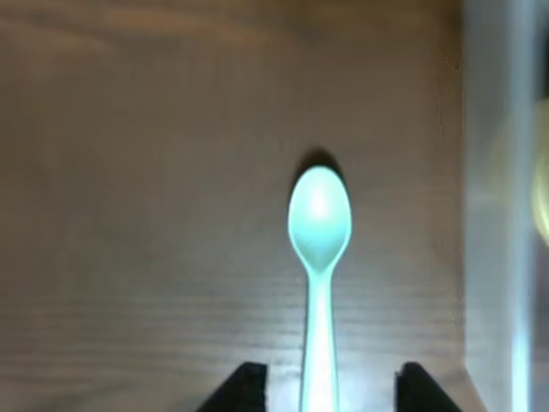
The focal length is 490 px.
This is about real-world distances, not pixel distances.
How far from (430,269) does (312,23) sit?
147 mm

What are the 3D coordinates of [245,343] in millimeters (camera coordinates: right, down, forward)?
(-15, 78, 277)

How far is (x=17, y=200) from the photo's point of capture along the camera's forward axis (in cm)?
27.1

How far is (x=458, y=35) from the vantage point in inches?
9.71

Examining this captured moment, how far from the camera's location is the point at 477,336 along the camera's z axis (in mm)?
270

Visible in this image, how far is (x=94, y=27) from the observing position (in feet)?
0.84

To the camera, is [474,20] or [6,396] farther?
[6,396]

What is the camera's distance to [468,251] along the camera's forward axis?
263mm

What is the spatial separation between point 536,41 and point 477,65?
33 millimetres

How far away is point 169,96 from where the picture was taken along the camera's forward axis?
0.26 m

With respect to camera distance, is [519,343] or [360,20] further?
[519,343]

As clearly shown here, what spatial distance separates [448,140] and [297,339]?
0.454 ft

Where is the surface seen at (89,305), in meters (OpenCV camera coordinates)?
(-0.101, 0.055, 0.278)

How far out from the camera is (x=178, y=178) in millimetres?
265

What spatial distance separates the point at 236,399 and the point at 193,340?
0.21 m

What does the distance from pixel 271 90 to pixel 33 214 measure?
5.59 inches

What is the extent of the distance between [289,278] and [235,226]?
0.04 m

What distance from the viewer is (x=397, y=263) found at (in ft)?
0.87

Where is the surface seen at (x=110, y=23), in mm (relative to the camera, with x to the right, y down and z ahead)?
(-81, -92, 255)

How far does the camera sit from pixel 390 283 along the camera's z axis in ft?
0.88

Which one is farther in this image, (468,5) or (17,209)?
(17,209)
